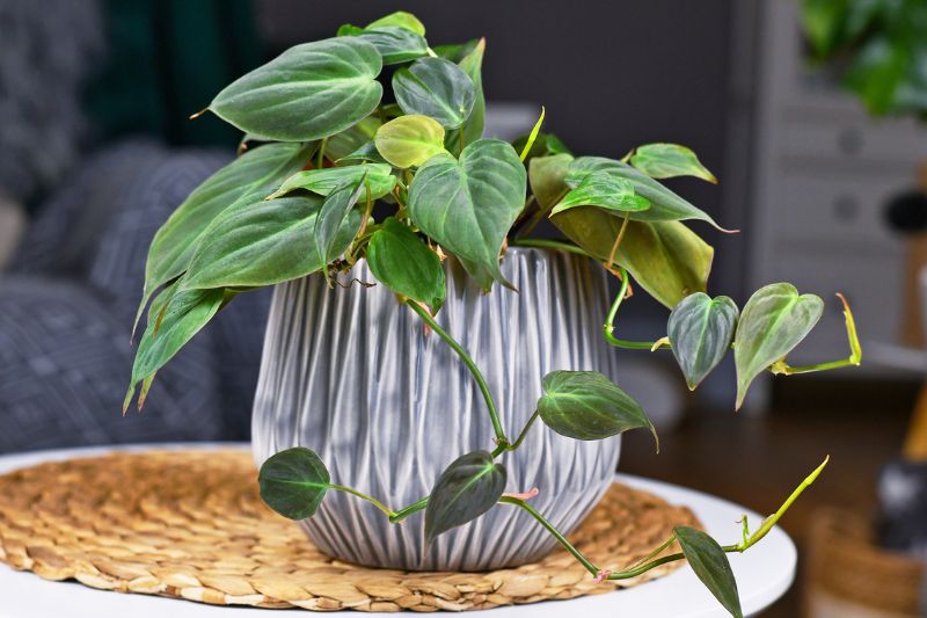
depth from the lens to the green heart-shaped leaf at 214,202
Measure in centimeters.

About 86 cm

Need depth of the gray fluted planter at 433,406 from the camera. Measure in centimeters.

About 83 cm

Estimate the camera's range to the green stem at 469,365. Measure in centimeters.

About 81 cm

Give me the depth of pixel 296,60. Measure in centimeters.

About 82 cm

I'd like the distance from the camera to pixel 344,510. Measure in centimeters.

About 85 cm

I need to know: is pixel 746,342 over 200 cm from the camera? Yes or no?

No

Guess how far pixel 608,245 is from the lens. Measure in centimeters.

About 85 cm

